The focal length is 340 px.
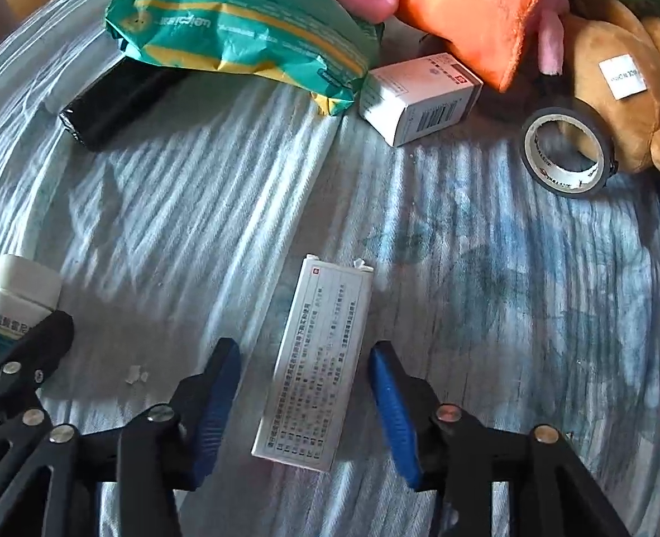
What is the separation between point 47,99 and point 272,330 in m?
0.24

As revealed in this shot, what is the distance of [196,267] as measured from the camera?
0.14m

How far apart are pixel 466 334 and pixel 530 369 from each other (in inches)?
1.46

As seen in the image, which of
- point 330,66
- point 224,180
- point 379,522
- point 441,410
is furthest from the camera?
point 224,180

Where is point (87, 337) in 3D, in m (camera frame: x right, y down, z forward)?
(-0.105, 0.031, 0.120)

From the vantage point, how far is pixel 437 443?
7.0 centimetres

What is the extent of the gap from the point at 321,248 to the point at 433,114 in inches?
3.54

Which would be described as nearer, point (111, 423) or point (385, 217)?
point (111, 423)

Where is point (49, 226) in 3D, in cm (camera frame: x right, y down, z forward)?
(-14.7, -2.2, 13.5)

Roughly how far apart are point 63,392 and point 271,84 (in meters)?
0.20

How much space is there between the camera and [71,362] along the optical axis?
11.5 centimetres

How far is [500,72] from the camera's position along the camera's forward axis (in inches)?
5.72

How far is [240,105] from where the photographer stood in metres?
0.17

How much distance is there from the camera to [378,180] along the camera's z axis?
15.8 centimetres

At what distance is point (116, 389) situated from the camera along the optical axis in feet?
0.37

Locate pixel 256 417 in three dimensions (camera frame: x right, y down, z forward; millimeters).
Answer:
(-26, 56, 117)

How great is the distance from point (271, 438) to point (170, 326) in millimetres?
61

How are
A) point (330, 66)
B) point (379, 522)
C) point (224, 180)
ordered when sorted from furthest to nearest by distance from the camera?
point (224, 180)
point (330, 66)
point (379, 522)

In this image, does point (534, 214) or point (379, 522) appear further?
point (534, 214)

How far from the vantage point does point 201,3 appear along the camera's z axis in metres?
0.11

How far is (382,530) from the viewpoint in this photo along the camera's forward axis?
10.4cm

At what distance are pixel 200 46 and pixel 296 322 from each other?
0.13 meters

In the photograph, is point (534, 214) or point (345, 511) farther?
point (534, 214)
